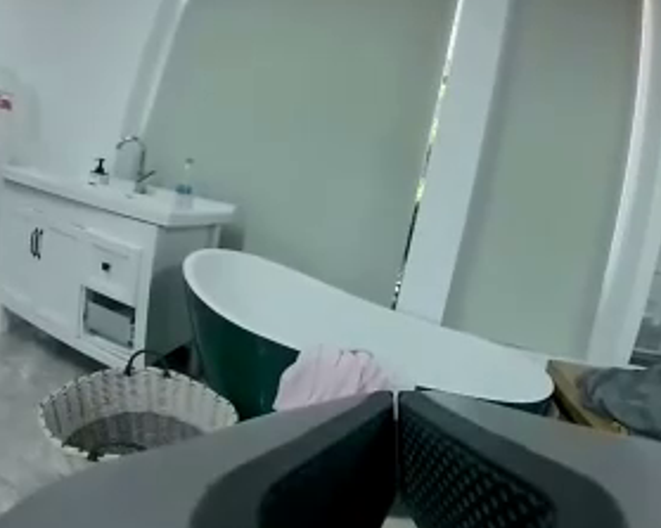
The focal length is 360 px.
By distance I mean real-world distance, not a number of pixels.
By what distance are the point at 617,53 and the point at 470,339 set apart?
5.181 ft

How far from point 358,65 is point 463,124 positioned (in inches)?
23.93

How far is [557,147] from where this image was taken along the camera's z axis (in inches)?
53.80

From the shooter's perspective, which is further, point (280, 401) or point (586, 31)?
point (586, 31)

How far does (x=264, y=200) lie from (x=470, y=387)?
4.138 ft

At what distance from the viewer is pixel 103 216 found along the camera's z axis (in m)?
1.213

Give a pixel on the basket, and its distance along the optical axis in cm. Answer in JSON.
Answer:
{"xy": [131, 417], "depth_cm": 92.4}

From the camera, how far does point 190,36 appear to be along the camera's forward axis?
171.8cm

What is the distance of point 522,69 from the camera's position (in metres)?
1.353

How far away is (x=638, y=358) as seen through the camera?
146.7 centimetres

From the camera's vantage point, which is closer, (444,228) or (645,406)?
(645,406)

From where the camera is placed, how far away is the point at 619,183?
1308mm

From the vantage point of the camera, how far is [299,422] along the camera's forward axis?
3.80 inches

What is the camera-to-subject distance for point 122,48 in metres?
1.654

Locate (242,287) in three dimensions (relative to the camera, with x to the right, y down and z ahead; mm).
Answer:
(-335, 93, 1382)

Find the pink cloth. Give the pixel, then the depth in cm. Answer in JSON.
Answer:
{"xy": [335, 377], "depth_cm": 82.8}

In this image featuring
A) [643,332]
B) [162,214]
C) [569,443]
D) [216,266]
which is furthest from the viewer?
[643,332]

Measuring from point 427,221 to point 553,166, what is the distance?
0.669 meters

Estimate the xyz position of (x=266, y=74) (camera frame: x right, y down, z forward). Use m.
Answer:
(-0.345, -0.939, 1.649)
